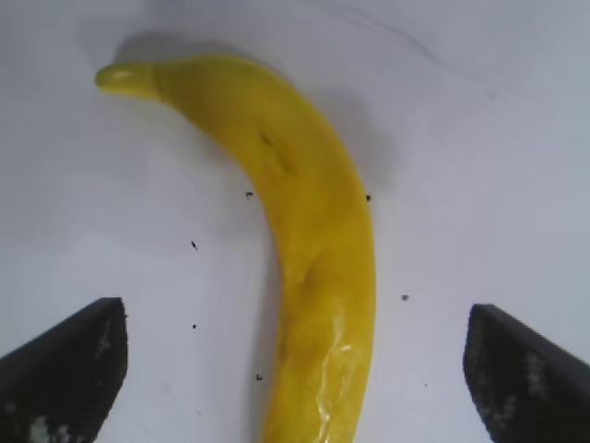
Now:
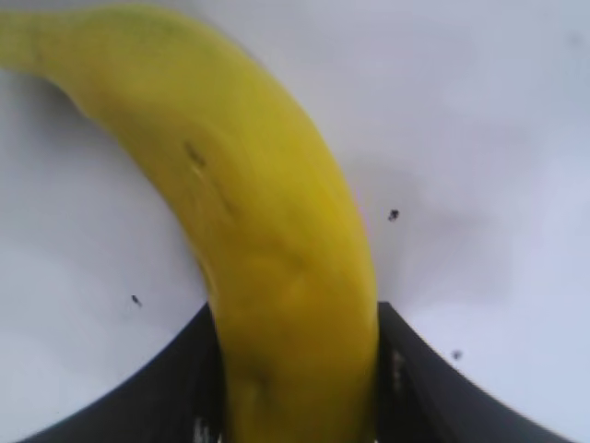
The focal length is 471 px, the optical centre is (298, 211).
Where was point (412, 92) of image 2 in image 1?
[382, 119]
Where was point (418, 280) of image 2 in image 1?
[380, 244]
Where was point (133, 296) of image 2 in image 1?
[190, 242]
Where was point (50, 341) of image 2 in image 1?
[132, 268]
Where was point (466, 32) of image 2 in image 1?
[418, 83]
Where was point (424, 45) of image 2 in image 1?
[391, 90]
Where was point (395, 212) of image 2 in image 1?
[368, 197]
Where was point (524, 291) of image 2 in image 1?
[451, 256]
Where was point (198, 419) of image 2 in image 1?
on the gripper
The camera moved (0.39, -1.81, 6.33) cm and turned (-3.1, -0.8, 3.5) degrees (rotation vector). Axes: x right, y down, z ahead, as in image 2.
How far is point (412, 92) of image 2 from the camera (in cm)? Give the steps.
Match in image 1: (382, 119)
Lens distortion: small
Corrected for the turn = (382, 119) rotated by (3.1, 0.8, -3.5) degrees = (383, 87)
Parallax in x = 383 - 412 = -29 px
Pixels from centre = 383 - 298 = 85 px
Depth = (focal length * move right - pixels from centre * move ahead) / parallax = (471 * 0.39 - 85 * 6.33) / (-29) = (183.69 - 538.05) / (-29) = -354.36 / (-29) = 12.2 cm
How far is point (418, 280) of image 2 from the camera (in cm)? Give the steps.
Match in image 1: (380, 244)
Lens distortion: small
Corrected for the turn = (380, 244) rotated by (3.1, 0.8, -3.5) degrees = (388, 213)
Parallax in y = 213 - 280 = -67 px
Pixels from centre = 213 - 211 = 2 px
Depth = (focal length * move down - pixels from centre * move ahead) / parallax = (471 * (-1.81) - 2 * 6.33) / (-67) = (-852.51 - 12.66) / (-67) = -865.17 / (-67) = 12.9 cm
